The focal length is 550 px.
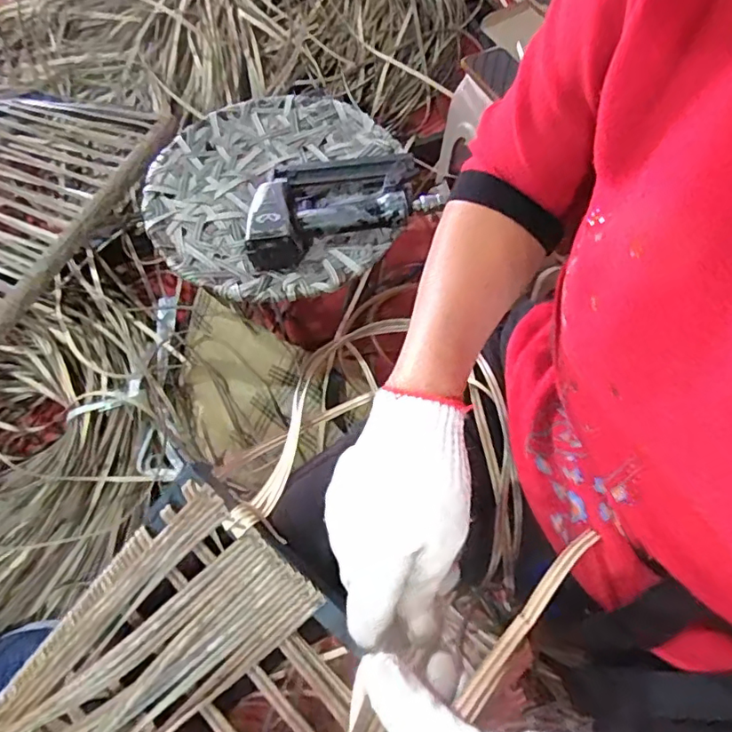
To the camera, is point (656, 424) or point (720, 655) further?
point (720, 655)

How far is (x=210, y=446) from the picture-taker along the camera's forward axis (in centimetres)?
84.1

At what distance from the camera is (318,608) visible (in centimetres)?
35.9

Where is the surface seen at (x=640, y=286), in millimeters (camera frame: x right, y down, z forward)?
(118, -34, 232)

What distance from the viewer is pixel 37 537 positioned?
74.6cm

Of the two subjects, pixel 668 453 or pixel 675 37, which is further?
pixel 668 453

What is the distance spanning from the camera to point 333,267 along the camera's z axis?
663 mm

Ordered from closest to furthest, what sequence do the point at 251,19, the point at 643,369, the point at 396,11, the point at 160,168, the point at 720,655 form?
the point at 643,369
the point at 720,655
the point at 160,168
the point at 251,19
the point at 396,11

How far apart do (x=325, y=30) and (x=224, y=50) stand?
20.2cm

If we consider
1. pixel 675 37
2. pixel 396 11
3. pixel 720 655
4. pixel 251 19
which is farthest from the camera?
pixel 396 11

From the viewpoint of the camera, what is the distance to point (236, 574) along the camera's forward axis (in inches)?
14.30

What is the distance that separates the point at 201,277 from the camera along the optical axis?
2.191 ft

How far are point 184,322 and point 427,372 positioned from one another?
70.4 cm

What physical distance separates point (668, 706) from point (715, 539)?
192mm

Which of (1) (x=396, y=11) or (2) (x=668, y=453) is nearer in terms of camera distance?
(2) (x=668, y=453)

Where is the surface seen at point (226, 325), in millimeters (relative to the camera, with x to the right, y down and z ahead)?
(-201, -60, 793)

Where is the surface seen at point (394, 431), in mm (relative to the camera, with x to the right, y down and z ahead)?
(15, 33, 293)

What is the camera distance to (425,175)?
1.031m

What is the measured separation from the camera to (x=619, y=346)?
257 mm

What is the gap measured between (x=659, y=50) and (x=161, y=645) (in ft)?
1.304

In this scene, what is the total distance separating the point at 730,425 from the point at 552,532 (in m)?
0.190

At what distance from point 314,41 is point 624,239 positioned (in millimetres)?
979

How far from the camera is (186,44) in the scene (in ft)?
3.099
